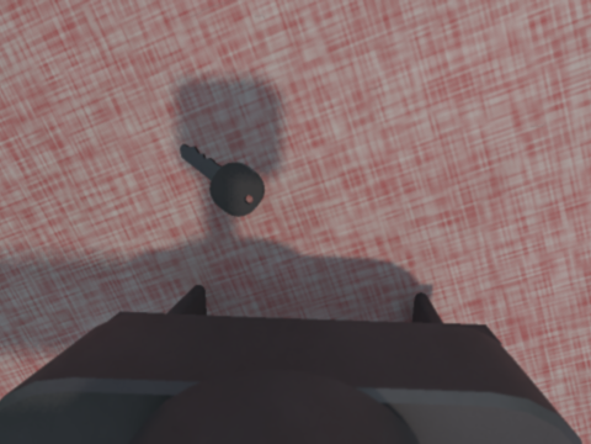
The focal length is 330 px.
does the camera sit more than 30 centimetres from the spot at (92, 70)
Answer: no
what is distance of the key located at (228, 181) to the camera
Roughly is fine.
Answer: about 16 centimetres
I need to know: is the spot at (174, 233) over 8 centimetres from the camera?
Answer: yes
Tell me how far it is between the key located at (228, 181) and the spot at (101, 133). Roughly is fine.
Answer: about 6 centimetres
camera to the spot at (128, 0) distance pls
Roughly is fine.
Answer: about 15 centimetres
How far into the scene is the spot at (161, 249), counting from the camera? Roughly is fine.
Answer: about 17 centimetres
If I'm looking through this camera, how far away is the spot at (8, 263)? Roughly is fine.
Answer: about 19 centimetres
